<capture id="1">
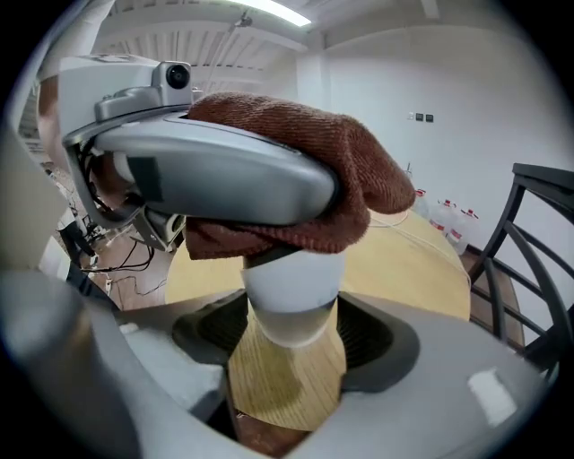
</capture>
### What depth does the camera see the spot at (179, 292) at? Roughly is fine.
roughly 0.14 metres

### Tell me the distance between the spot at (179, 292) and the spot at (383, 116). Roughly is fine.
roughly 2.15 metres

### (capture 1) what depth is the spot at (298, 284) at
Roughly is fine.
roughly 0.05 metres

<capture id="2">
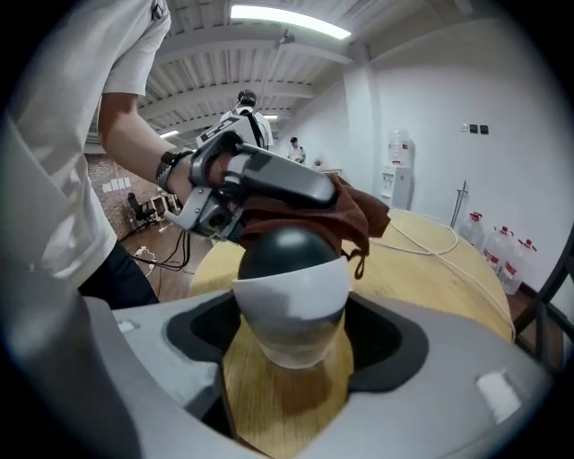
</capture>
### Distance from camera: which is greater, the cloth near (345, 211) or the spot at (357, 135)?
the spot at (357, 135)

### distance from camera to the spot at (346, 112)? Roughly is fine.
roughly 1.90 metres

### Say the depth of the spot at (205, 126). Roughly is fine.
roughly 3.36 metres

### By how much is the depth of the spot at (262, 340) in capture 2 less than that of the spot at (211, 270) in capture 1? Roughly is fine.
0.11 metres

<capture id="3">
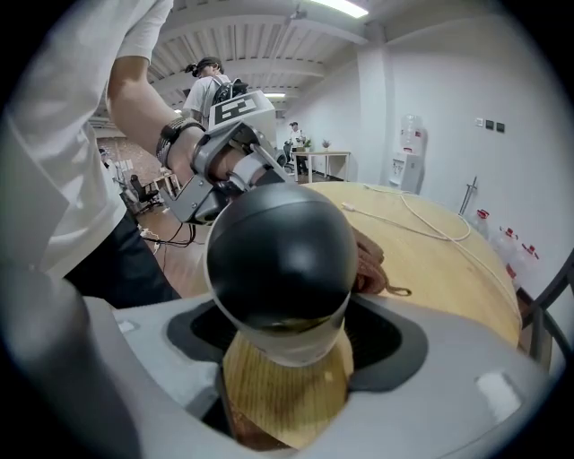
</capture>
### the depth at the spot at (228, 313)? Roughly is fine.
roughly 0.07 metres

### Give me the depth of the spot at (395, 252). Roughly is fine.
roughly 0.16 metres

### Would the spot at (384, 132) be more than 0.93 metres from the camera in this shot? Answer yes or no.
yes

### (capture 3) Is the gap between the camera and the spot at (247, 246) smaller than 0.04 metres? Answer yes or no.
no

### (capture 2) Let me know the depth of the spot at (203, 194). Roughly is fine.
roughly 0.12 metres

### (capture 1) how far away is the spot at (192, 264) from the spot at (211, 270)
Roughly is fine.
roughly 0.04 metres

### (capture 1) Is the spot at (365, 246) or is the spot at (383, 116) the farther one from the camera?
the spot at (383, 116)

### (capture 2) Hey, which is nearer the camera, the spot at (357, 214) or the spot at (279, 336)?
the spot at (279, 336)

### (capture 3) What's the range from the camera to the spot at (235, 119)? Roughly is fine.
roughly 0.09 metres

